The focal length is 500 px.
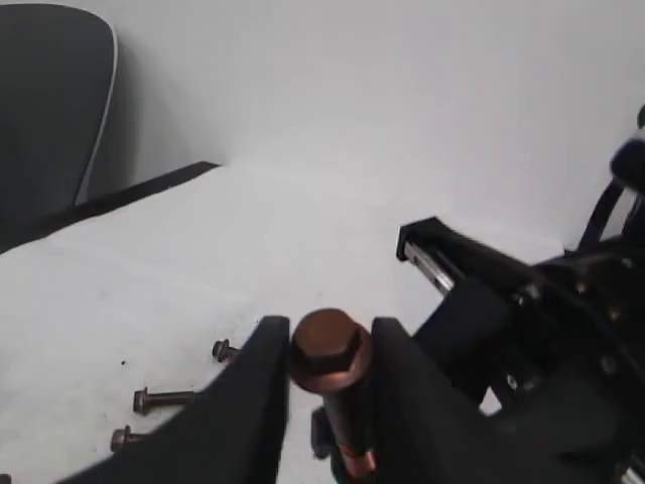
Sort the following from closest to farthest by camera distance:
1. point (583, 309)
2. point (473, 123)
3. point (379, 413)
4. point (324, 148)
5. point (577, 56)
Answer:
point (379, 413), point (583, 309), point (577, 56), point (473, 123), point (324, 148)

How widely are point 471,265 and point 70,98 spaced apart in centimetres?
90.4

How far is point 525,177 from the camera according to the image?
72.0 cm

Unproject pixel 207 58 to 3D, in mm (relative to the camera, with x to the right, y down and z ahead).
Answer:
(-205, -284, 880)

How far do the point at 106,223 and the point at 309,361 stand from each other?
63.3cm

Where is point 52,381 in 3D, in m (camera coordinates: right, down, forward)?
(-0.215, 0.128, 0.400)

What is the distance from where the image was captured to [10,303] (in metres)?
0.490

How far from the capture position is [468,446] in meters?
0.068

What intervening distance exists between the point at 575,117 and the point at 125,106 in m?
0.808

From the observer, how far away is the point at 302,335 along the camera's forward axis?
10.7 cm

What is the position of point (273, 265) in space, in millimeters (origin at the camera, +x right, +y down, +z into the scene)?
(-60, 55, 599)

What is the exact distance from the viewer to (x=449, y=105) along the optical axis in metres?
0.730

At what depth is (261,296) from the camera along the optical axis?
53.3cm

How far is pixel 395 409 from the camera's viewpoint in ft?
0.288

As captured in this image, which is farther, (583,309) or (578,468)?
(583,309)

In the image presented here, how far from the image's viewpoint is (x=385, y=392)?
9.6cm

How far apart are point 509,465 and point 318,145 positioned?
799mm

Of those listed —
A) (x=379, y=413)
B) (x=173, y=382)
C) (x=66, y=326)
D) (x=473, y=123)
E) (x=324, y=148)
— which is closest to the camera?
(x=379, y=413)

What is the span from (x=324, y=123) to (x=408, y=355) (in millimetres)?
754

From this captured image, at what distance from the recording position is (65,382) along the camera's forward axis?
40.0 cm

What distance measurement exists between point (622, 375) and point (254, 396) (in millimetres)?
111

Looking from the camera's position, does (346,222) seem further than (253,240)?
Yes

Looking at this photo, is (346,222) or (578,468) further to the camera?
(346,222)
